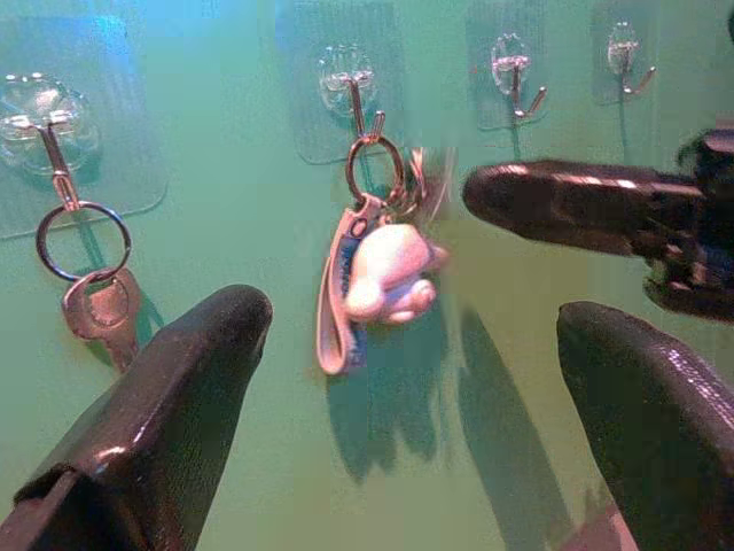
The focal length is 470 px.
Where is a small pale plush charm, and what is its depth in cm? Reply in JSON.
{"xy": [391, 292], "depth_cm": 17.2}
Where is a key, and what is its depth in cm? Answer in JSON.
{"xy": [100, 315], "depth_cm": 13.4}
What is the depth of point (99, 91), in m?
0.13
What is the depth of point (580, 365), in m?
0.09
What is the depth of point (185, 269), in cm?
15.1
